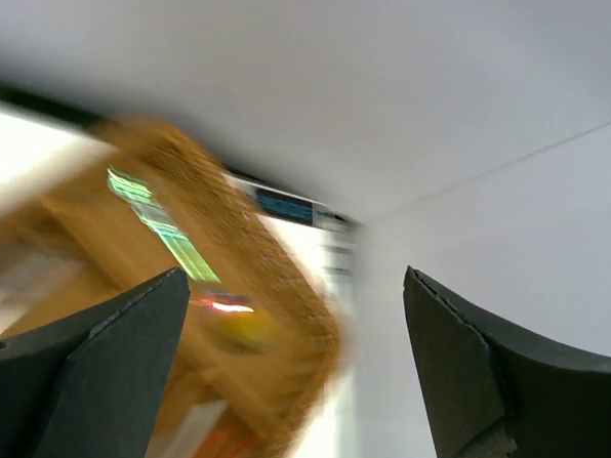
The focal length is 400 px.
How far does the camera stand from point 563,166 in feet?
1.127

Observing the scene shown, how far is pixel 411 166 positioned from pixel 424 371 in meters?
0.328

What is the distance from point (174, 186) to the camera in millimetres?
404

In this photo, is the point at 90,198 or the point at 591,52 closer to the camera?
the point at 591,52

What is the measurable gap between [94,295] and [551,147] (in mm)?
419

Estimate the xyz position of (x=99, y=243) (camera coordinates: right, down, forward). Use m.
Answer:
(-0.156, 0.011, 0.306)

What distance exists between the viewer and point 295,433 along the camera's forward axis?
0.343 meters

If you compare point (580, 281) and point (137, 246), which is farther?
point (137, 246)

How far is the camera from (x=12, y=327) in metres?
0.298

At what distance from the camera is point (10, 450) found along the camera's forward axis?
6.6 centimetres

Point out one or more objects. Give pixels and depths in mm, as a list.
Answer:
- tray (282, 279): 408 mm
- greenish handle (159, 229): 382 mm

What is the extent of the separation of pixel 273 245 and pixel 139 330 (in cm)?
28.0

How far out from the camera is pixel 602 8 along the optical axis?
0.239 m

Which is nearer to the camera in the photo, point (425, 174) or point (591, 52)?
point (591, 52)

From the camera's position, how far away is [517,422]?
0.220 feet

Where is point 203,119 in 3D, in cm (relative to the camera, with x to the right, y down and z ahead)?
(-9.6, -10.4, 38.2)

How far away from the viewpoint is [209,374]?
1.073ft

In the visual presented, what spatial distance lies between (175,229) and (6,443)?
338mm
